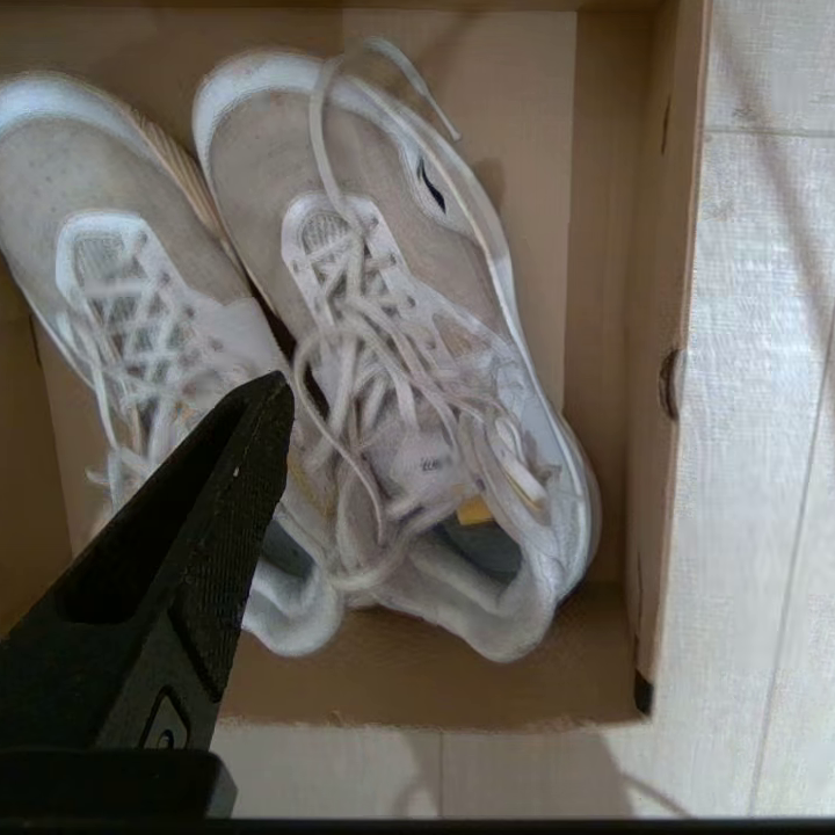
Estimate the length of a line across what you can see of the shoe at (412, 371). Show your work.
True size ≈ 26.5 cm
Edge pixels: (315, 59), (502, 660)
Apparent size = sqrt((502 - 315)^2 + (660 - 59)^2) = 629 px
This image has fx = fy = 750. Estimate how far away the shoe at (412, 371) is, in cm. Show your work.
Distance from the camera = focal length * true size / apparent size = 750 * 26.5 / 629 = 31.6 cm
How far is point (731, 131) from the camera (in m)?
0.361
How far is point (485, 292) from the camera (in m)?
0.342
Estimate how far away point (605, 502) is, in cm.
40.9
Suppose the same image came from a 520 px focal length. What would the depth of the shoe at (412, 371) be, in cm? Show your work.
Distance from the camera = focal length * true size / apparent size = 520 * 26.5 / 629 = 21.9 cm
